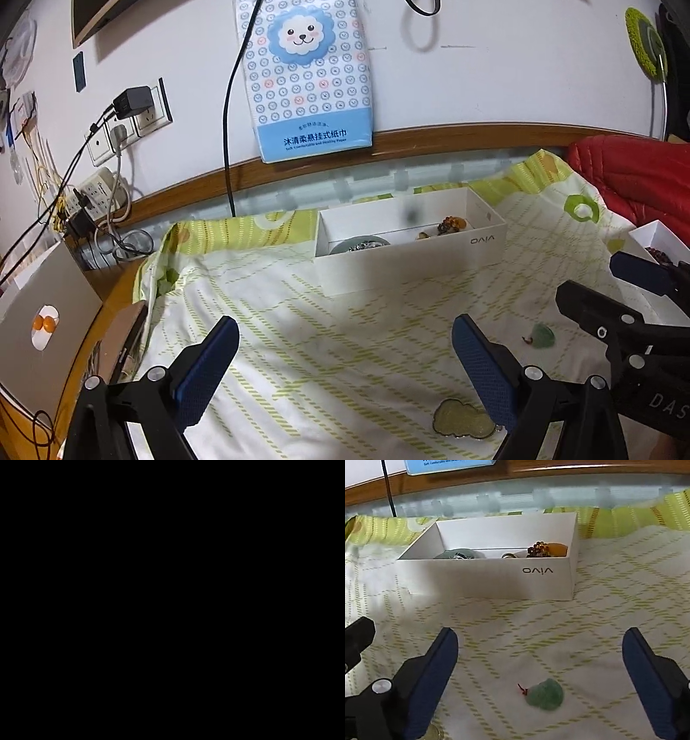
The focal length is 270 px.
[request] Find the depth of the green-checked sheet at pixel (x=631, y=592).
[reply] 23.3 centimetres
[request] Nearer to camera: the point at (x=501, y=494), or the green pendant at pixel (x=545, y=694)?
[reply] the green pendant at pixel (x=545, y=694)
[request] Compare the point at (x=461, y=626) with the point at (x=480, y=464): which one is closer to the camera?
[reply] the point at (x=461, y=626)
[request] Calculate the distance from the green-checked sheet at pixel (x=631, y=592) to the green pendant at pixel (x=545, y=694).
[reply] 12.3 centimetres
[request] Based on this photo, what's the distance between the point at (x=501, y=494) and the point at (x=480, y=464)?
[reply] 9.7 centimetres
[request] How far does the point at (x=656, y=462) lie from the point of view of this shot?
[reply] 28.3 centimetres
